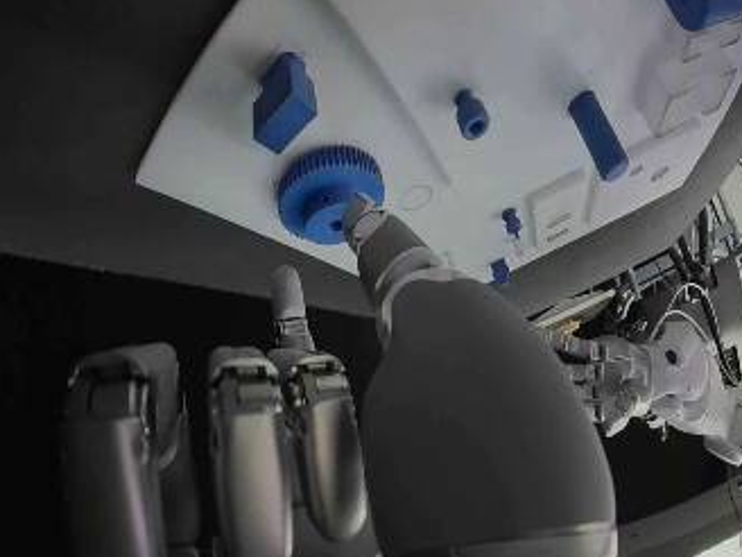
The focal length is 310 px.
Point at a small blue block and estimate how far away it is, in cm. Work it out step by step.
Location: (286, 105)
Edge pixels: (285, 53), (285, 148)
Span in the image = 148 - 53 = 95 px
Actual span: about 2.9 cm
Depth = focal length * actual span / span in the image = 310 * 2.9 / 95 = 9.5 cm
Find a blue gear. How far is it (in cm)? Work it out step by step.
Location: (313, 195)
Edge pixels: (289, 230), (366, 154)
Span in the image = sqrt((366 - 289)^2 + (230 - 154)^2) = 108 px
Actual span: about 5.4 cm
Depth = focal length * actual span / span in the image = 310 * 5.4 / 108 = 15.5 cm
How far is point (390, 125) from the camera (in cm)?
13.6
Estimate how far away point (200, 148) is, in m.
0.12
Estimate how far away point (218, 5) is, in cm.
7.6
